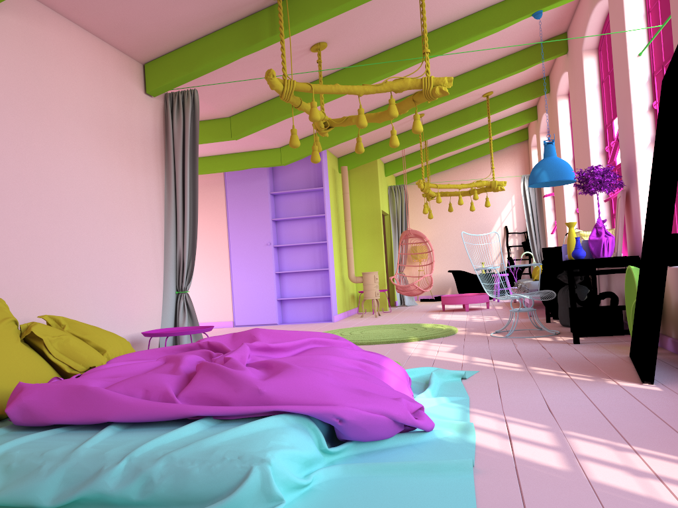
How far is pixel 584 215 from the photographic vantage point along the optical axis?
825 centimetres

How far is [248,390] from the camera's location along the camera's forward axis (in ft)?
8.36

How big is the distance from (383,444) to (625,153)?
4596mm

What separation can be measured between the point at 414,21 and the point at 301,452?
18.2 ft

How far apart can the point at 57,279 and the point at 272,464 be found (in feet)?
9.26

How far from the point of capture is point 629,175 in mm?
5844

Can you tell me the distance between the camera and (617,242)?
6051 mm

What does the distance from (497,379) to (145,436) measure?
265 centimetres

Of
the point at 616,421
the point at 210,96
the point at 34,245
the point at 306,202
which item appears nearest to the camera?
the point at 616,421

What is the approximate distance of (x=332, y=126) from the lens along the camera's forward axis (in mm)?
6332

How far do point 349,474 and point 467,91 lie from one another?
24.9 ft

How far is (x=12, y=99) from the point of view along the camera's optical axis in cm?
391

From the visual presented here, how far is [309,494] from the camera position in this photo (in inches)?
87.7

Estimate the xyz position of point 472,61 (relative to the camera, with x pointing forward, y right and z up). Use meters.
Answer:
(8.46, 1.92, 2.88)

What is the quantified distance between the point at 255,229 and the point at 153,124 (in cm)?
480

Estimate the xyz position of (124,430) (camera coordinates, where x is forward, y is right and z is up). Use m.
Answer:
(2.51, -0.92, -0.73)

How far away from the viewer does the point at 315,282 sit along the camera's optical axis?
1042cm

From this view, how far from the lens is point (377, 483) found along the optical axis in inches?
90.2

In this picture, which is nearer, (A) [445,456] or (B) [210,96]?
(A) [445,456]

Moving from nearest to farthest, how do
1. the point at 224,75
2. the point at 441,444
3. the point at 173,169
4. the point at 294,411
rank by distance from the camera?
1. the point at 294,411
2. the point at 441,444
3. the point at 173,169
4. the point at 224,75

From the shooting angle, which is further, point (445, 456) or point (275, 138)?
point (275, 138)

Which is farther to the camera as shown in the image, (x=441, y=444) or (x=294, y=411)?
(x=441, y=444)

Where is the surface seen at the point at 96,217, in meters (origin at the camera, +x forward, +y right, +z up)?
(4.70, -1.94, 0.35)
